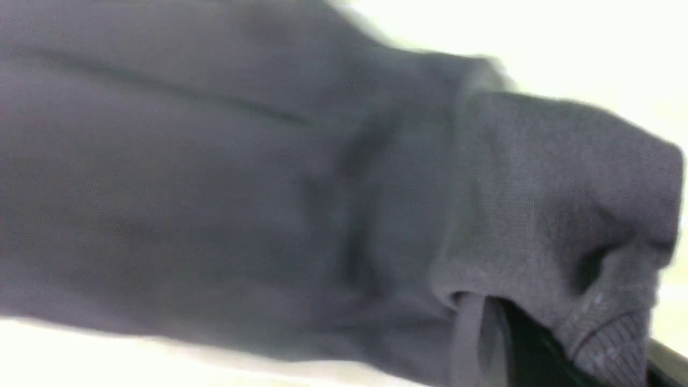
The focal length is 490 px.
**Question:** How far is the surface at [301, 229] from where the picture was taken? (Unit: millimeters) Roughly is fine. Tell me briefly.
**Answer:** Its depth is about 314mm.

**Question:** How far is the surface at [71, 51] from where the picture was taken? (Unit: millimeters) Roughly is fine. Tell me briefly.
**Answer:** Its depth is about 339mm.

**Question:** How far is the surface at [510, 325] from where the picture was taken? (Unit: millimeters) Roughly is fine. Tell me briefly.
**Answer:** Its depth is about 94mm.

